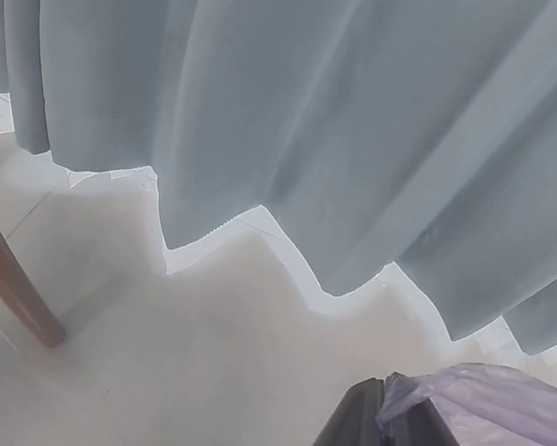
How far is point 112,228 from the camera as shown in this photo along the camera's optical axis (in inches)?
16.29

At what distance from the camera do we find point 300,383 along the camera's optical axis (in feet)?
1.184

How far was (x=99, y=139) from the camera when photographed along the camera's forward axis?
15.47 inches

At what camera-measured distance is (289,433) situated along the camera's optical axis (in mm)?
323

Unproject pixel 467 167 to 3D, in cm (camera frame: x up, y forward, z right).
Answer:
(4.6, 23.9, 15.2)

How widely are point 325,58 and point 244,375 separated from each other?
331 mm

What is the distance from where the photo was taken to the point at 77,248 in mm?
383

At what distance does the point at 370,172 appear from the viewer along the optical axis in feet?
0.939

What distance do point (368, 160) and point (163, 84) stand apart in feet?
0.835

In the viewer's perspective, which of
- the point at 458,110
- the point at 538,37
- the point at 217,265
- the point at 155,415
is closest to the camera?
the point at 538,37

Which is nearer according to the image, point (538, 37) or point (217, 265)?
point (538, 37)

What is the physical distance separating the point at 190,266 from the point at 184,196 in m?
0.111

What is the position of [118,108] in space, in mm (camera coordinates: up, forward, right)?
(125, 369, -188)

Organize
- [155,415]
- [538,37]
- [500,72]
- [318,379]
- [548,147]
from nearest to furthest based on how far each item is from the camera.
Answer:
[538,37] < [500,72] < [548,147] < [155,415] < [318,379]

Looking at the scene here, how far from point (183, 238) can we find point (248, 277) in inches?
3.71

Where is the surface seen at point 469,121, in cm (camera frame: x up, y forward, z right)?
(7.2, 20.0, 12.9)

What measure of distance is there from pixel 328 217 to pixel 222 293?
0.159m

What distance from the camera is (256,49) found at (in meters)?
0.245

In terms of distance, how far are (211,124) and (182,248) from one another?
0.195m

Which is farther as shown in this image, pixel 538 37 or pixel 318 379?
pixel 318 379

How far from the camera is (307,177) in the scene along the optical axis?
0.367m

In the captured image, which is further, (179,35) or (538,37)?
(179,35)

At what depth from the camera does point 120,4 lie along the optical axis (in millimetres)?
270
